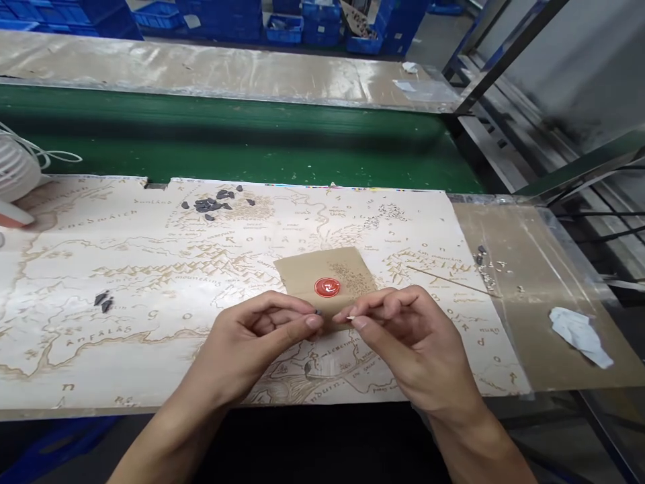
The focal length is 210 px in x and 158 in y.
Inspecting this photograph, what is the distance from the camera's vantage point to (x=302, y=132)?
0.518 meters

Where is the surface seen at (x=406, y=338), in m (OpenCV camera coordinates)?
(0.082, 0.128, 0.217)

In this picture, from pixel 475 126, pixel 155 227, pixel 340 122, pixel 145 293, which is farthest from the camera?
pixel 475 126

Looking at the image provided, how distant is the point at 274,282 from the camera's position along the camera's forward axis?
12.50 inches

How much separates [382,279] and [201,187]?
39.0 centimetres

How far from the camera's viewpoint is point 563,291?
1.309 feet

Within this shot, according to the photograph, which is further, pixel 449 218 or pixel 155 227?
pixel 449 218

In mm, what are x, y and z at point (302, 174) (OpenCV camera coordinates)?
(-44, -188, 442)

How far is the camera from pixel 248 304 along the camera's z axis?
0.198m

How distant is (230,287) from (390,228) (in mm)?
307

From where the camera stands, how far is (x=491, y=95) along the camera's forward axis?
2.275 ft

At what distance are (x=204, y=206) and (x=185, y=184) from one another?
7.6 cm

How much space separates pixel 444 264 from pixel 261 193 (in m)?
0.370

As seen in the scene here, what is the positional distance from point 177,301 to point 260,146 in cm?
45.1

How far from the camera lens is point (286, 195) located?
0.397 metres

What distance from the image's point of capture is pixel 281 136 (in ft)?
1.630

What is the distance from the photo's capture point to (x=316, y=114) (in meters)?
0.559

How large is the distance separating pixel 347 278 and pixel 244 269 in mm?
163

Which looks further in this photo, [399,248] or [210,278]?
[399,248]

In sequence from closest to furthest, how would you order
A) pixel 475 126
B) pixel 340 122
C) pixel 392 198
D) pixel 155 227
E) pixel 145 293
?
pixel 145 293 < pixel 155 227 < pixel 392 198 < pixel 340 122 < pixel 475 126

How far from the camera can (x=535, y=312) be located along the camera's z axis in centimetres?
37.0

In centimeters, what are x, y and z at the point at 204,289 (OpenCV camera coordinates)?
(-17.5, 9.4, 29.7)

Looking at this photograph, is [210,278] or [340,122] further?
[340,122]
